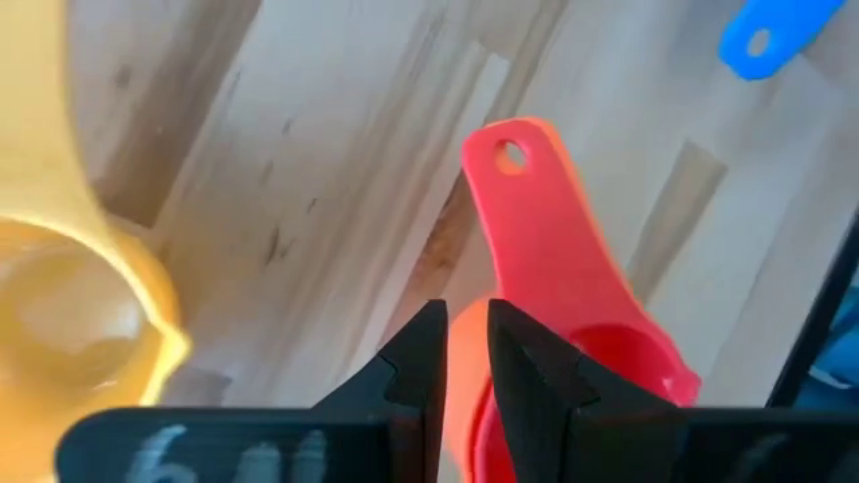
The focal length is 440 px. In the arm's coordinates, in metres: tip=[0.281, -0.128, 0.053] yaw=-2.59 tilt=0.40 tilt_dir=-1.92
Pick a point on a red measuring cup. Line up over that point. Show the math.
Red measuring cup: at (561, 281)
Spot straight below the gripper: (407, 277)
Gap right in the picture ~ 0.029 m
Gap up in the picture ~ 0.007 m
Picture right, in the arm's axes = (cos(yaw), sin(yaw)) = (cos(-2.59), sin(-2.59)) = (-0.852, -0.524)
Picture up, in the arm's axes = (-sin(yaw), cos(yaw)) = (0.524, -0.852)
Move = gap right * picture right + gap up * picture up = 0.029 * (-0.852, -0.524) + 0.007 * (0.524, -0.852) = (-0.021, -0.021) m
Target = tip + move = (0.281, -0.128) + (-0.021, -0.021) = (0.260, -0.149) m
Length of the move = sqrt((-0.021)**2 + (-0.021)**2) = 0.030 m
Lined up before moving (within 0.02 m)? 0.030 >= 0.02, so no
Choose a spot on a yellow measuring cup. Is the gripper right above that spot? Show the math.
Yellow measuring cup: at (94, 341)
Spot straight below the gripper: (407, 277)
Gap right in the picture ~ -0.106 m
Gap up in the picture ~ -0.014 m
Picture right, in the arm's axes = (cos(yaw), sin(yaw)) = (cos(-2.59), sin(-2.59)) = (-0.852, -0.524)
Picture up, in the arm's axes = (-sin(yaw), cos(yaw)) = (0.524, -0.852)
Move = gap right * picture right + gap up * picture up = -0.106 * (-0.852, -0.524) + (-0.014) * (0.524, -0.852) = (0.083, 0.067) m
Target = tip + move = (0.281, -0.128) + (0.083, 0.067) = (0.364, -0.061) m
Length of the move = sqrt(0.083**2 + 0.067**2) = 0.107 m
Lined up (within 0.02 m)? 0.107 >= 0.02, so no
